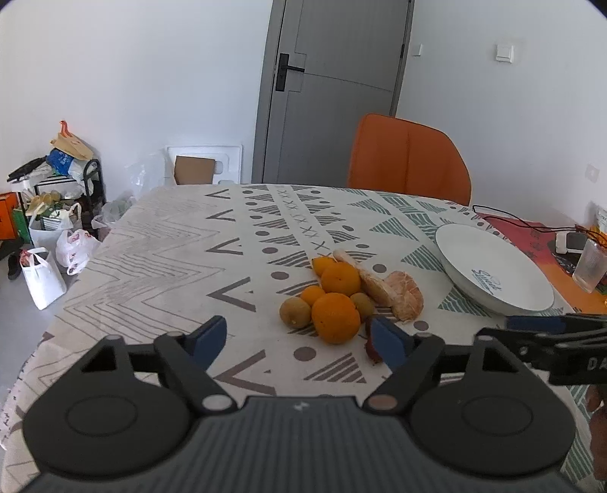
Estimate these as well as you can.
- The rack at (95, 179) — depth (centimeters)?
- ~135cm
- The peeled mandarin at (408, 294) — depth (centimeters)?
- ~28cm
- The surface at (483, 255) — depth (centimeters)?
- ~38cm
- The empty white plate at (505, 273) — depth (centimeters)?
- ~35cm
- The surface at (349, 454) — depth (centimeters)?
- ~4cm
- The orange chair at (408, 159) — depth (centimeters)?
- ~84cm
